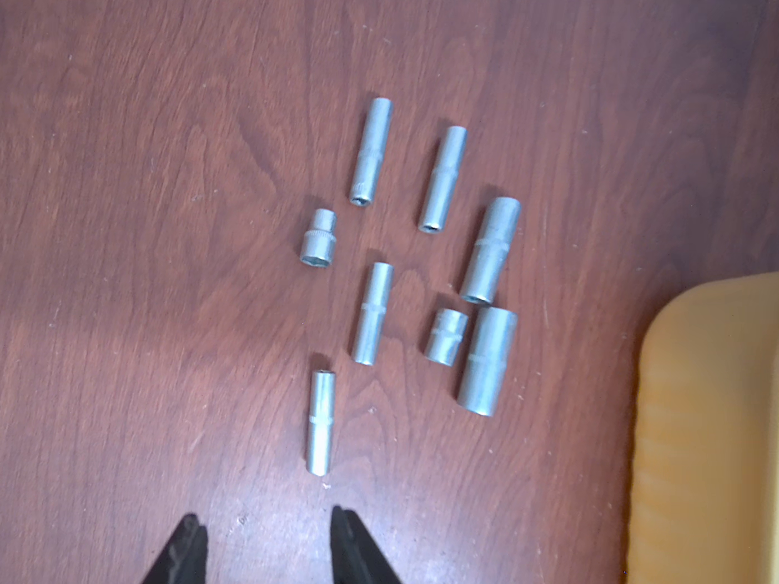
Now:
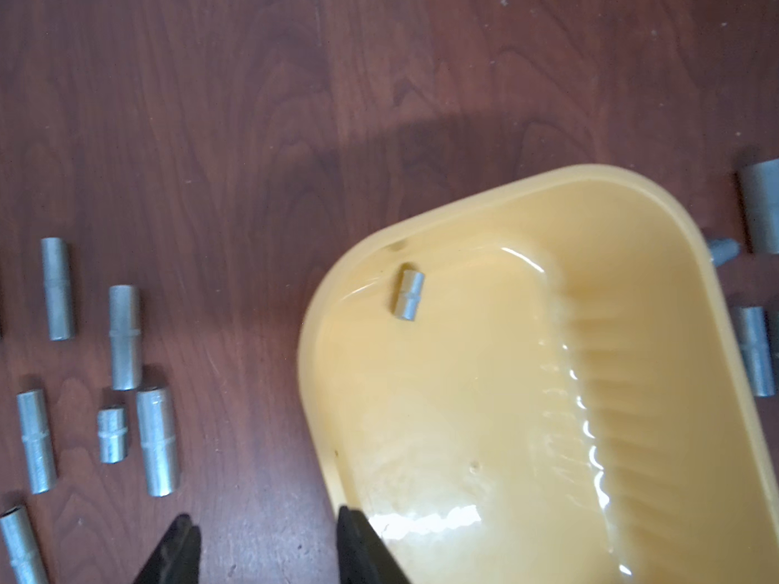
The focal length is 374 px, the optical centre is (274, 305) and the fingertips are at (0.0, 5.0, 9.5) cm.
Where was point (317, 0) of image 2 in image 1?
[761, 12]
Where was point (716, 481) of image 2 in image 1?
out of view
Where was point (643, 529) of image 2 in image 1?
out of view
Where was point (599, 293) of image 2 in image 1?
out of view
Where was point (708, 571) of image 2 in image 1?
out of view
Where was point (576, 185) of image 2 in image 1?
out of view
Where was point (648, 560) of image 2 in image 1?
out of view
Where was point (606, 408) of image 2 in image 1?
out of view
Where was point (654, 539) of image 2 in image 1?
out of view
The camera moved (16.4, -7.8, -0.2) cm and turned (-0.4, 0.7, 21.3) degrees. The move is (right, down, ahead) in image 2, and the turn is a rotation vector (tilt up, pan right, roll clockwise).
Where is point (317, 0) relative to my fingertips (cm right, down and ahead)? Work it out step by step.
In image 1: (761, 12)
Lens distortion: small
Corrected for the turn = (761, 12) rotated by (0.4, -0.7, -21.3) degrees = (614, -144)
Parallax in x = 614 - 317 = 297 px
Pixels from centre = 614 - 274 = 340 px
Depth = (focal length × move right - pixels from centre × move ahead) / parallax = (374 × 16.4 - 340 × (-0.2)) / 297 = (6133.6 - (-68)) / 297 = 6201.6 / 297 = 20.9 cm
Right of the camera ≈ 2.4 cm
Down from the camera ≈ -16.0 cm
Offset = (right, down, depth) - fingertips = (2.4, -16.0, 20.9) - (0.0, 5.0, 9.5) = (2.4, -21.0, 11.4) cm
If I closed now, would that point be between the fingertips? no
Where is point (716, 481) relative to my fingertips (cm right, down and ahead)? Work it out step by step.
In image 1: out of view, so can't triangulate
Estimated depth ≈ 16.5 cm
Right of the camera ≈ 19.6 cm
Down from the camera ≈ 7.3 cm
Offset = (right, down, depth) - fingertips = (19.6, 7.3, 16.5) - (0.0, 5.0, 9.5) = (19.6, 2.3, 7.0) cm
If I closed now, would that point be between the fingertips? no
